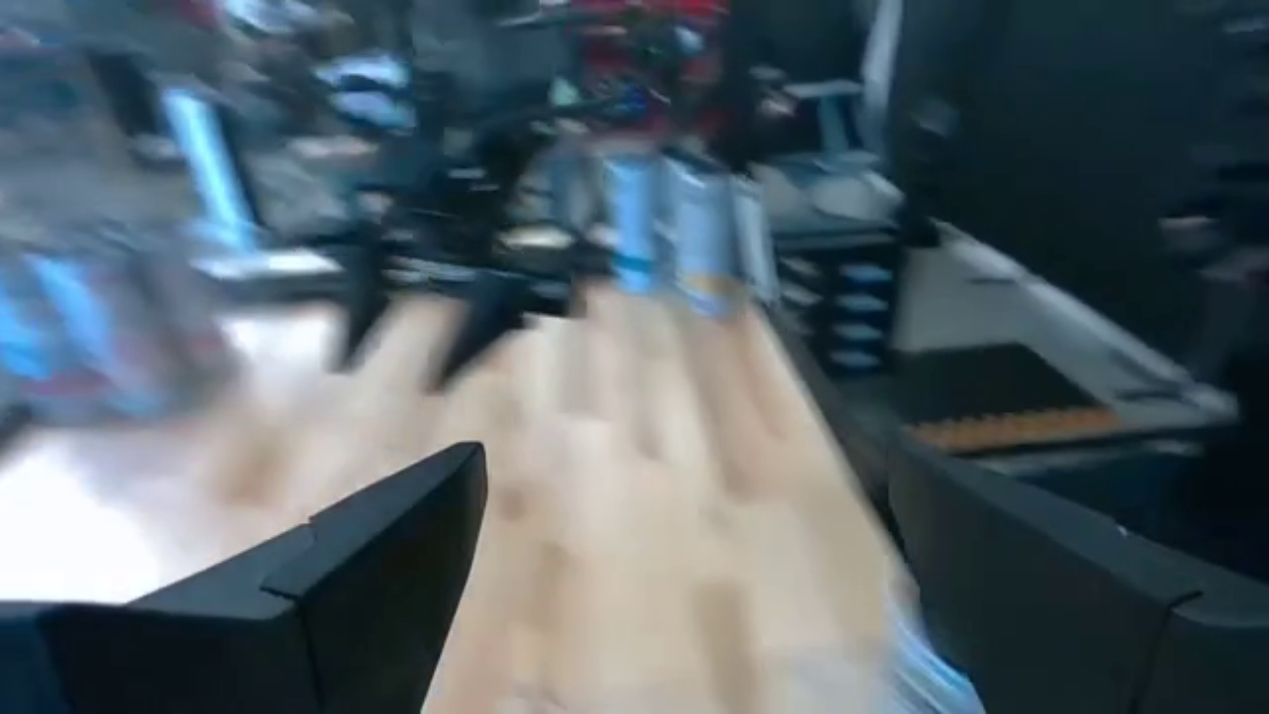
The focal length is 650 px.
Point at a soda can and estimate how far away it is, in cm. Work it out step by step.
Position in the image: (86, 274)
Endpoints: (68, 237), (167, 413)
Apparent size = sqrt((167 - 68)^2 + (413 - 237)^2) = 202 px
Actual size: about 17.2 cm
Distance = focal length * actual size / apparent size = 650 * 17.2 / 202 = 55.3 cm
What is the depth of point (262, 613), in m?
0.054
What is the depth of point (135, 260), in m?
0.571
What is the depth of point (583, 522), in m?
0.456
